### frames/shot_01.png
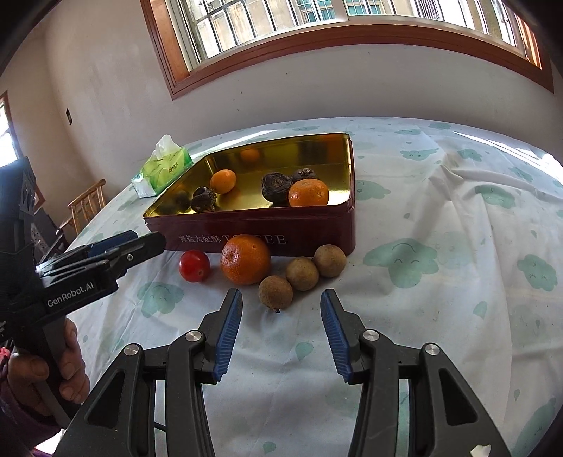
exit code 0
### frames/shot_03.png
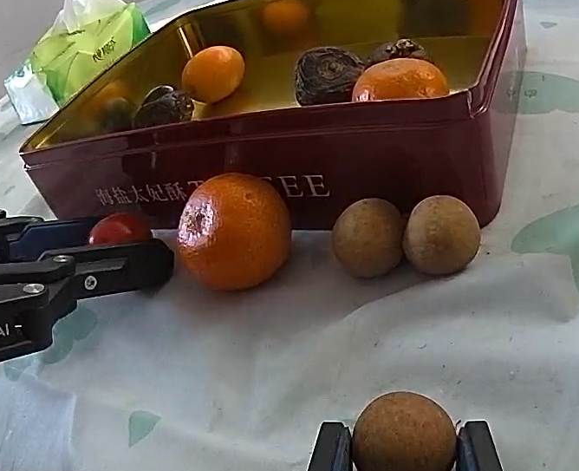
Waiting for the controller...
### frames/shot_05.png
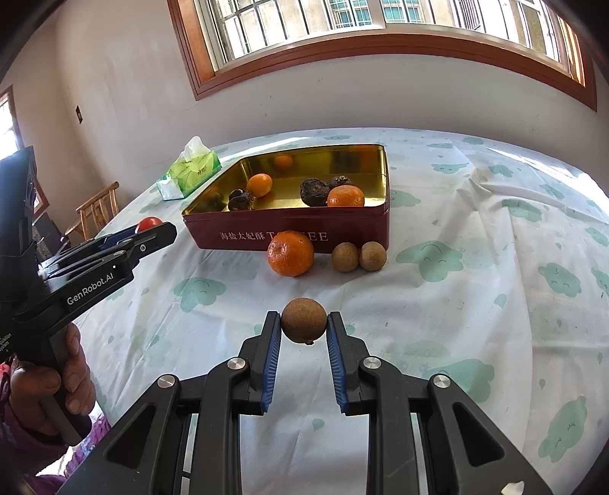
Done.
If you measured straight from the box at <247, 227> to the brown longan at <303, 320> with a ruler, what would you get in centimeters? 14.6
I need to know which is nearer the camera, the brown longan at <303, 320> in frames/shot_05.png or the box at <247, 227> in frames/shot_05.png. brown longan
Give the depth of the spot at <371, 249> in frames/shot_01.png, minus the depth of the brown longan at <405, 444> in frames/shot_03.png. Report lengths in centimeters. 6.7
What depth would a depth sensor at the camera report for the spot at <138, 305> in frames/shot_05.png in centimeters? 22.6
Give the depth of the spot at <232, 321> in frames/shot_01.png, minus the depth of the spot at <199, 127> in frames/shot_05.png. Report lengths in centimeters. -77.9
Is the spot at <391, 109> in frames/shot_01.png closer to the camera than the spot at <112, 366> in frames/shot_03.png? Nope.
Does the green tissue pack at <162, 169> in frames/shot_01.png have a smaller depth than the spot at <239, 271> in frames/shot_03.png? Nope.
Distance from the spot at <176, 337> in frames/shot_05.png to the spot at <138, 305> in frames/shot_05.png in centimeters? 9.2
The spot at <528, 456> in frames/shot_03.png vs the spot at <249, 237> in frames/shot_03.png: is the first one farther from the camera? Nope.
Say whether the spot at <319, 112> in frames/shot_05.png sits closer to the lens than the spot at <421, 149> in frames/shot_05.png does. Nope.
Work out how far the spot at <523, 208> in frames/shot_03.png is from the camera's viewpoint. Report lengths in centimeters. 17.4
